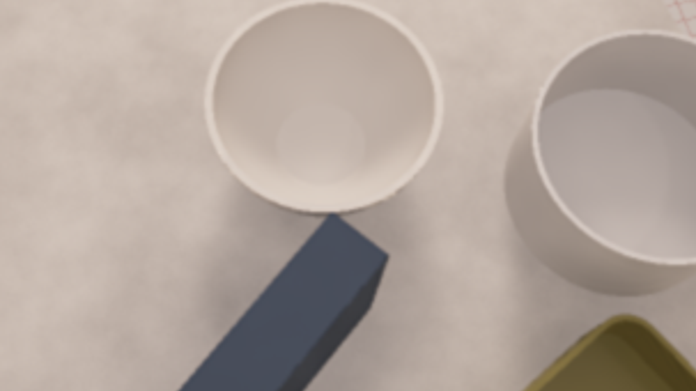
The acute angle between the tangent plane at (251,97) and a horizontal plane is 54 degrees.
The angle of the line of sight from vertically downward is 21 degrees.
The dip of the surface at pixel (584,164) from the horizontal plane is 0 degrees.
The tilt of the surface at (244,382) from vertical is 90 degrees.
